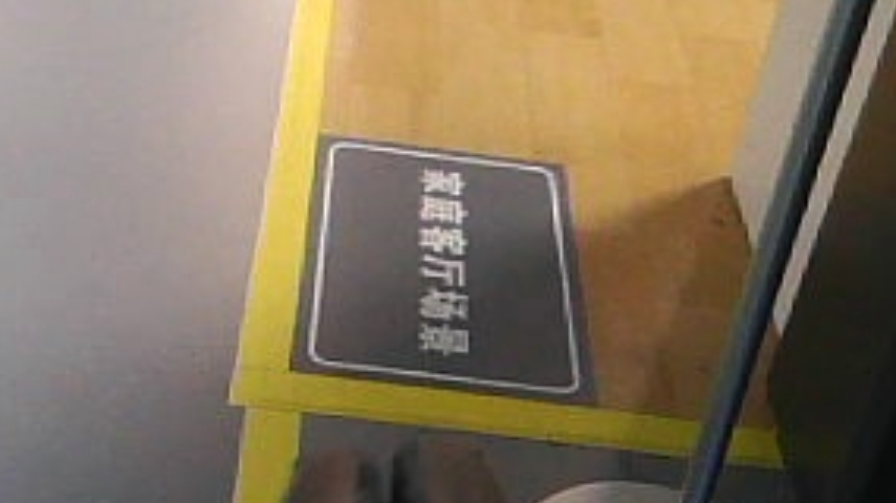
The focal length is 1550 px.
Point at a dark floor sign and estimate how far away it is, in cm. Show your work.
Location: (441, 265)
Edge pixels: (313, 252), (576, 284)
Apparent span = sqrt((576 - 313)**2 + (284 - 252)**2) = 265 px
Physical span ~ 29.1 cm
Distance from the camera = focal length * physical span / apparent span = 1550 * 29.1 / 265 = 170.2 cm
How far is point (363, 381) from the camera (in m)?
1.532
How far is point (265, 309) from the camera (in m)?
1.608
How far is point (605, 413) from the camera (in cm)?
153.0
